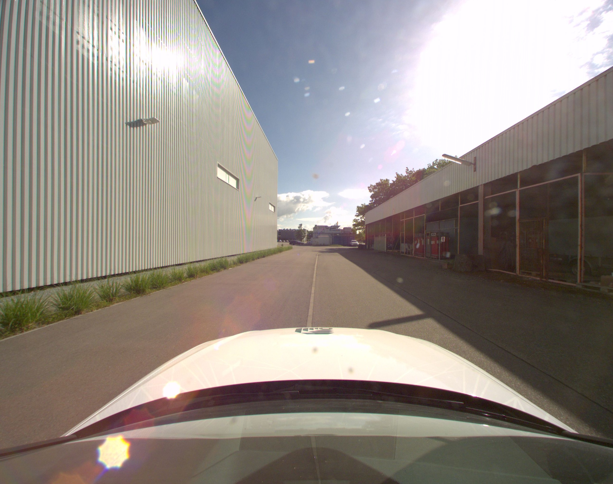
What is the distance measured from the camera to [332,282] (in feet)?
27.5

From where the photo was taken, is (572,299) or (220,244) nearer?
(572,299)

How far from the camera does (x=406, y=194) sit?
19270mm

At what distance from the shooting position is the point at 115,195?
25.9 ft

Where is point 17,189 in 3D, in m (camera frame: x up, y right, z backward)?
(1.16, -6.78, -5.30)

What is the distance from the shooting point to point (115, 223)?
7.90m

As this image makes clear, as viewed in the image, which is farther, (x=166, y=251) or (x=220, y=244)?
(x=220, y=244)

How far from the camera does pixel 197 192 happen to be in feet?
43.0

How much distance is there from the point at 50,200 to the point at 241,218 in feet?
48.0

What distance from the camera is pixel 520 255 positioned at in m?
9.27

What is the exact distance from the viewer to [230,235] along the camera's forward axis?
1805cm

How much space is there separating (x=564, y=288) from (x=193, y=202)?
1532 centimetres

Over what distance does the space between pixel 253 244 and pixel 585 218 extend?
22.6 m

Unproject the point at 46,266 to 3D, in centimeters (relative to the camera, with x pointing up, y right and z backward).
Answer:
(-66, -679, -591)

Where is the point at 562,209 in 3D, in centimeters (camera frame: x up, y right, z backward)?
(274, 2246, -2044)

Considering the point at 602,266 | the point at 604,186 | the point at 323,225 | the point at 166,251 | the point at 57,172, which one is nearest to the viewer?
the point at 57,172

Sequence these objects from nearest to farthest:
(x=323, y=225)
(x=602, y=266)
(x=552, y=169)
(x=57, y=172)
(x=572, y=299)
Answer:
(x=572, y=299), (x=57, y=172), (x=602, y=266), (x=552, y=169), (x=323, y=225)

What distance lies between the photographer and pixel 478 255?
999 centimetres

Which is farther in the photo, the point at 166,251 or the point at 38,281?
the point at 166,251

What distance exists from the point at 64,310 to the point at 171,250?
7048 millimetres

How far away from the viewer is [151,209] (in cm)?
948

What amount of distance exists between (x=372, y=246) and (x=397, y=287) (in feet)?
97.4

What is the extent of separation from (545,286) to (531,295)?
1627 mm
